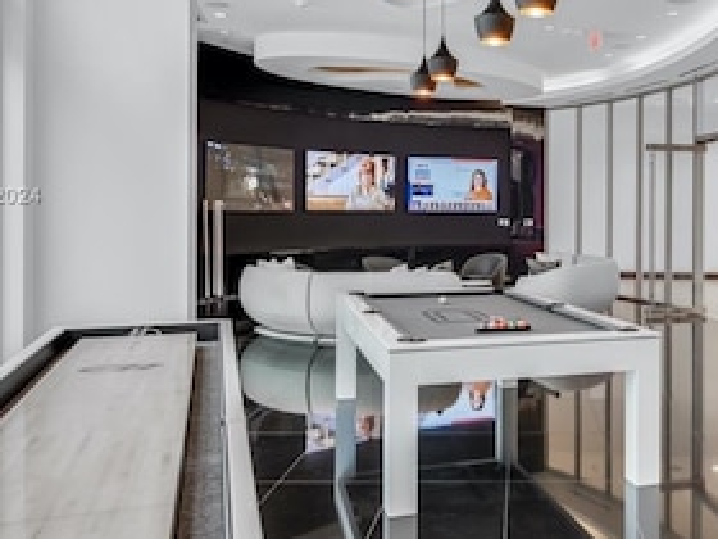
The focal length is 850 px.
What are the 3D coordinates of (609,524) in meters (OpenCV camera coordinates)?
(1.14, 1.16, 3.79)

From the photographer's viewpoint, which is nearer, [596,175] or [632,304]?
[632,304]

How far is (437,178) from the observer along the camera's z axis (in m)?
14.0

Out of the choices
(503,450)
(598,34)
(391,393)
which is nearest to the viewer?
(391,393)

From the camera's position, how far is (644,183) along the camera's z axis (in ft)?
39.7

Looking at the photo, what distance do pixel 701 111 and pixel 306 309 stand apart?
593 centimetres

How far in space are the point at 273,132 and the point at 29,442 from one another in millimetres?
9633

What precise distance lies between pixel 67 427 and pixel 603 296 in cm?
658

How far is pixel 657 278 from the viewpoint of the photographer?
12693 millimetres

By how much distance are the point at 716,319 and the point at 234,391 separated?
27.2ft

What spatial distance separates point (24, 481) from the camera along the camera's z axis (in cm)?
271

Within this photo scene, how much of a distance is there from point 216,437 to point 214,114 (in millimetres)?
8513

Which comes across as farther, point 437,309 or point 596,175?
point 596,175

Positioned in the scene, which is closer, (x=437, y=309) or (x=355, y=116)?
(x=437, y=309)

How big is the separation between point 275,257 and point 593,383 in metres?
6.70

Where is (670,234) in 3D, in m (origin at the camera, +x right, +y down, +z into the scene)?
(4.15, -0.44, 10.77)

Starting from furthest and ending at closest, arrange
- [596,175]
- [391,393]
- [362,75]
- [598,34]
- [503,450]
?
1. [596,175]
2. [362,75]
3. [598,34]
4. [503,450]
5. [391,393]

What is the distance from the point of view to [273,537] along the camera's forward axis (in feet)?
12.7

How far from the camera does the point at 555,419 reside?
5.63 meters

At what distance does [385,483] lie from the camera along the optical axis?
4001 mm

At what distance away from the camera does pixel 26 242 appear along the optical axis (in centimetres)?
574

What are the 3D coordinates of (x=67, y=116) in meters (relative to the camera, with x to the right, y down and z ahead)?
(-1.81, -1.00, 5.85)

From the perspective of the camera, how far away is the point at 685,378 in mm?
6767
